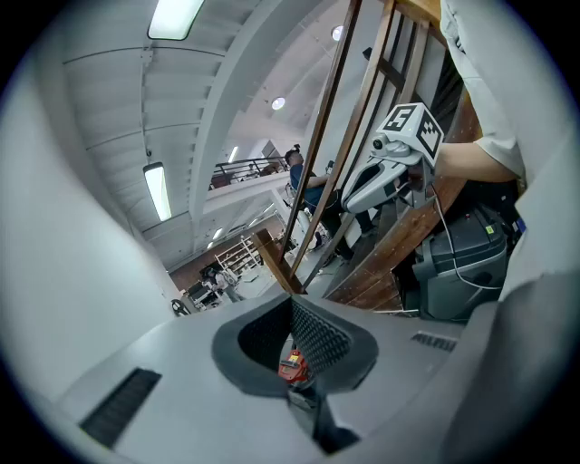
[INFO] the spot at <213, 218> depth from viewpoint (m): 4.24
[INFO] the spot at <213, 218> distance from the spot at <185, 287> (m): 3.29
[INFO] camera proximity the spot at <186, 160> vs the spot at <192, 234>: spot at <186, 160>
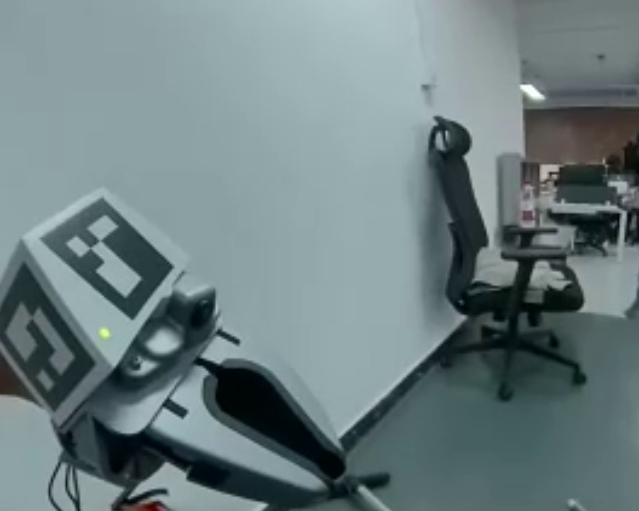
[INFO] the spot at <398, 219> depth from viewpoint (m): 1.42
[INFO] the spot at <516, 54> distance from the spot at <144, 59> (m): 3.08
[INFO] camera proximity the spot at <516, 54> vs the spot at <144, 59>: spot at <144, 59>
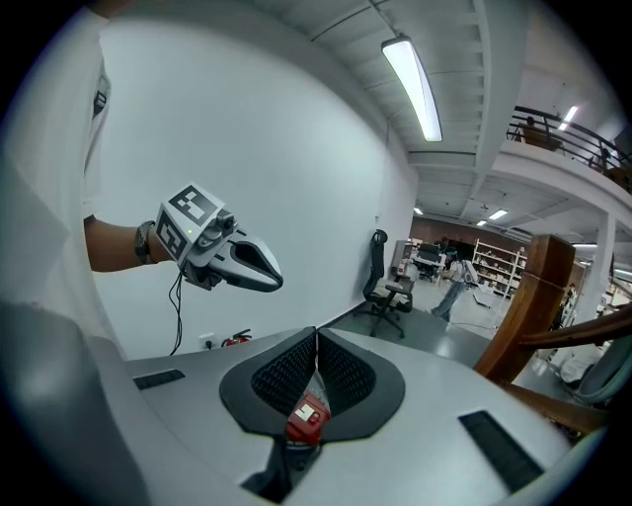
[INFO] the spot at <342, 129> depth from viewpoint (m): 0.96
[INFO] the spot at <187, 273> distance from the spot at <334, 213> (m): 1.09
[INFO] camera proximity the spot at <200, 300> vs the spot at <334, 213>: spot at <200, 300>
